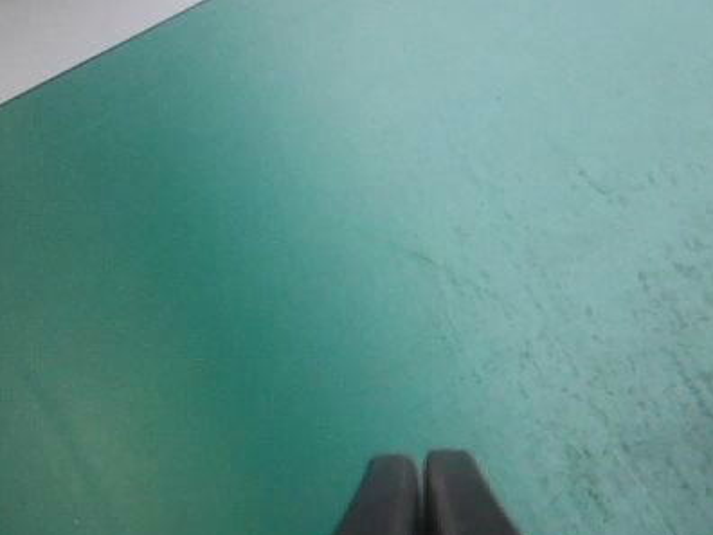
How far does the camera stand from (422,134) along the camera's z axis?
20.83 inches

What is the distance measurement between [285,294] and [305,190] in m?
0.068

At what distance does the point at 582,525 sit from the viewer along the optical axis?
408 millimetres

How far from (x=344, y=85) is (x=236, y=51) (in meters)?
0.086

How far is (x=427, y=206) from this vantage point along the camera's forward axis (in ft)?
1.663

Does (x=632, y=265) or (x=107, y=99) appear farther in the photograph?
(x=107, y=99)

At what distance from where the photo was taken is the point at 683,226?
0.459m

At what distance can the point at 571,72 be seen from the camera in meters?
0.519

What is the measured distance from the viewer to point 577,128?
1.648ft

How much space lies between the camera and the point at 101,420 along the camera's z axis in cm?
50.6

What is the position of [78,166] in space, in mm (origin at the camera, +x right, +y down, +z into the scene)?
(-179, -65, 593)

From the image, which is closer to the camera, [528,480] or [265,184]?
[528,480]

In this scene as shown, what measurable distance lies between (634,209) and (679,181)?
2.9 centimetres

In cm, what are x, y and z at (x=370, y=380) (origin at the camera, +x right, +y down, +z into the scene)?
(0.7, 6.0, 47.0)

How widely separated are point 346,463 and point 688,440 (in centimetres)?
16.8

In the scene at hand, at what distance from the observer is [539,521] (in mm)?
415

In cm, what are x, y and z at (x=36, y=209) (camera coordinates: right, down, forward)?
(-20.3, -3.7, 58.6)

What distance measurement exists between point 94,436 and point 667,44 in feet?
1.288

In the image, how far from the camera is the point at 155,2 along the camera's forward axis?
1.709 metres

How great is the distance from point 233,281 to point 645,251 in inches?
9.12
